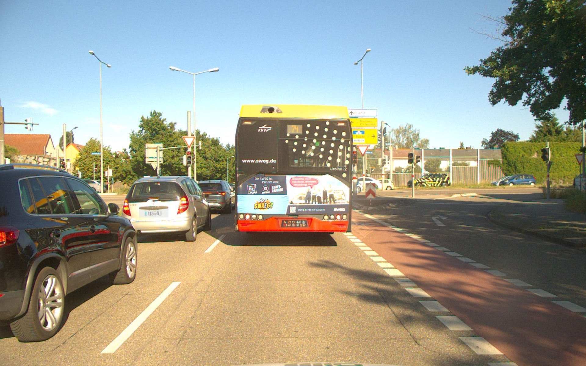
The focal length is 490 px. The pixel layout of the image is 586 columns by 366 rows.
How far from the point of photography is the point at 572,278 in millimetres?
7921

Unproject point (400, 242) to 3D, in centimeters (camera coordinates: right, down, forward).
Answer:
(252, 145, 1208)

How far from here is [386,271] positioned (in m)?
8.19

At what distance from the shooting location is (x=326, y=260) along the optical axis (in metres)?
9.26

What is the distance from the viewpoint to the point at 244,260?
9.31m

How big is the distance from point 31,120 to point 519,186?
141 feet

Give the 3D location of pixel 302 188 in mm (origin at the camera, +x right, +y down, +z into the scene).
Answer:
(88, 173, 10521)

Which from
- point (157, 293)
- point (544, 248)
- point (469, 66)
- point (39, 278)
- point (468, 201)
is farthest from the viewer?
point (468, 201)

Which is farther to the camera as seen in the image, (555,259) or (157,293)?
(555,259)

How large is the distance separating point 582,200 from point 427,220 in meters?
6.71

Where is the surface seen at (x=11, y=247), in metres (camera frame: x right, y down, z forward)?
(-2.50, 0.56, 4.31)

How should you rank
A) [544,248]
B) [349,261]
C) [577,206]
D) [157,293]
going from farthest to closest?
[577,206] → [544,248] → [349,261] → [157,293]

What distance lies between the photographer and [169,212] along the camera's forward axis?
1171 cm

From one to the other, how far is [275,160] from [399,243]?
149 inches

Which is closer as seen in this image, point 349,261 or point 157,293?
point 157,293

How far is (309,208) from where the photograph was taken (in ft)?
34.6

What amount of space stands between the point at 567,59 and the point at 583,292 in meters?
10.7

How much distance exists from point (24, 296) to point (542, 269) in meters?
8.04

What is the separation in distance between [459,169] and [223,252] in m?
61.7

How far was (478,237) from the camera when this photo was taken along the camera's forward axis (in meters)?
13.3

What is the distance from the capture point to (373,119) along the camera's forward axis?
32.3m

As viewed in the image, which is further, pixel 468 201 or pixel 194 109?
pixel 194 109

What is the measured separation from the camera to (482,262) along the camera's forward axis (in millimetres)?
9278
